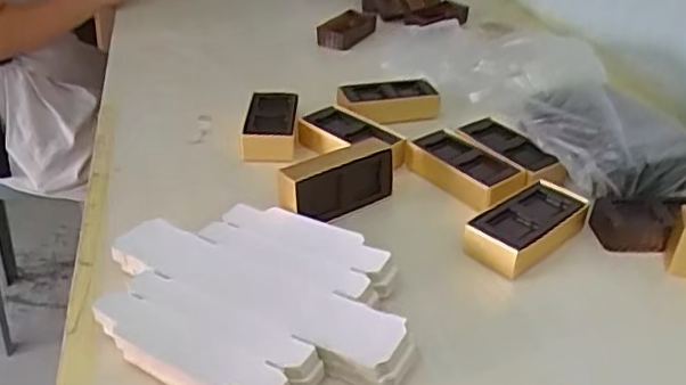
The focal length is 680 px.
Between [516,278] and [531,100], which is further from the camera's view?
[531,100]

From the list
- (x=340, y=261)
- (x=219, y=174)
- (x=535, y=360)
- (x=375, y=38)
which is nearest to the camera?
(x=535, y=360)

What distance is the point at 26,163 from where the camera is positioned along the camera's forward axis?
1.24 metres

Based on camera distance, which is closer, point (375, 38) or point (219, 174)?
point (219, 174)

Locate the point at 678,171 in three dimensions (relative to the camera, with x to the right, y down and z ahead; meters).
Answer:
(0.331, -0.021, 0.669)

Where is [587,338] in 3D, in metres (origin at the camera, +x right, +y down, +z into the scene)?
(0.181, 0.108, 0.503)

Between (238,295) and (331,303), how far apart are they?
75 mm

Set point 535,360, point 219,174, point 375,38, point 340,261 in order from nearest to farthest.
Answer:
point 535,360 < point 340,261 < point 219,174 < point 375,38

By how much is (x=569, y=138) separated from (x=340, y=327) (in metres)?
0.34

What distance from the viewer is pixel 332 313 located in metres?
0.51

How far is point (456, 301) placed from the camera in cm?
56.2

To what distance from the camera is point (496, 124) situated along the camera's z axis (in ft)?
2.54

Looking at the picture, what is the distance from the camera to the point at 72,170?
4.052 feet

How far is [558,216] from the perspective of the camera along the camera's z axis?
0.62 m

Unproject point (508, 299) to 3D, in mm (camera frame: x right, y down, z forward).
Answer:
(136, 88, 559)

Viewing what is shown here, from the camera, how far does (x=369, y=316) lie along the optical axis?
50.5 cm

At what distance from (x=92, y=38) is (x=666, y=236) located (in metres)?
1.70

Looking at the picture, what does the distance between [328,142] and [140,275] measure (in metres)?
0.28

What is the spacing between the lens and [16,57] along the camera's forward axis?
1248 millimetres

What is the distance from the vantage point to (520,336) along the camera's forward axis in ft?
1.70

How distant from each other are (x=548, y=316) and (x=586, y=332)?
0.03 meters

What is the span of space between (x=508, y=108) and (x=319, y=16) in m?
0.41

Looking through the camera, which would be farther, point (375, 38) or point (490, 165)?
point (375, 38)
